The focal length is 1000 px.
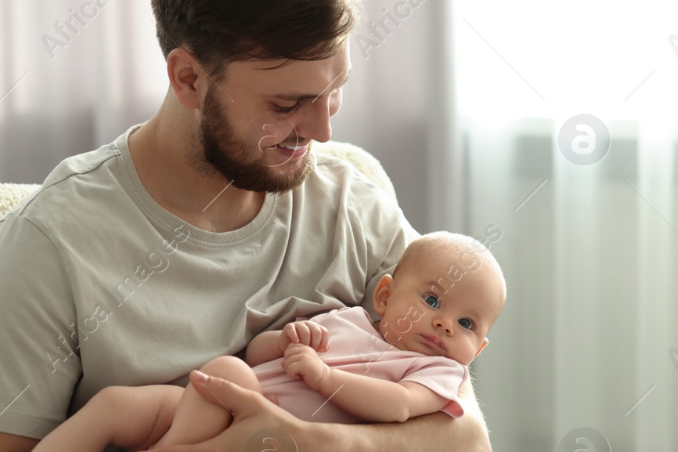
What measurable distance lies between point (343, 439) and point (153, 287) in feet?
0.94

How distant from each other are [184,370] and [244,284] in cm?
14

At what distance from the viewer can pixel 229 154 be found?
1.23 metres

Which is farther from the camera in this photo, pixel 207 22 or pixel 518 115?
pixel 518 115

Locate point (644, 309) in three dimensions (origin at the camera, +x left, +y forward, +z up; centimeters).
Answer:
(-65, 208, -18)

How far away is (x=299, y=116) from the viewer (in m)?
1.24

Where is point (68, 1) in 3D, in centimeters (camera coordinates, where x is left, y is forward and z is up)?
(69, 267, 57)

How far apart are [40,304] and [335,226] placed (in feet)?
1.37

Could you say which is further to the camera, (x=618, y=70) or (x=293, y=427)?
(x=618, y=70)

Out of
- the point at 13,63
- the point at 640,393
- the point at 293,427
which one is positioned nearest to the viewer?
the point at 293,427

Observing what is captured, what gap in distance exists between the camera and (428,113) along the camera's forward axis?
2.25 meters

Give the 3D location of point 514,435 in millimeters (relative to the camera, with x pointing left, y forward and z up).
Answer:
(-400, 2224, -476)

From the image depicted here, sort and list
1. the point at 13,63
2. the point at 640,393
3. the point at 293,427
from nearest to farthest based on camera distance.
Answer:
the point at 293,427 → the point at 640,393 → the point at 13,63

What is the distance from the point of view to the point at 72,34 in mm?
2667

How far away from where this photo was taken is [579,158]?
2132 millimetres

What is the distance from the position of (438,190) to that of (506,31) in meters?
0.38

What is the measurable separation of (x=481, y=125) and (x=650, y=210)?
0.42 meters

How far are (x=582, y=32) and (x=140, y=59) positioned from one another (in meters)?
1.11

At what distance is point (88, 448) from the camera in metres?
1.05

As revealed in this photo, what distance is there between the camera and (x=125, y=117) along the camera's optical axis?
2.62 m

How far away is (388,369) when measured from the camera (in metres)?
1.20

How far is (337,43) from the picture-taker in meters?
1.22
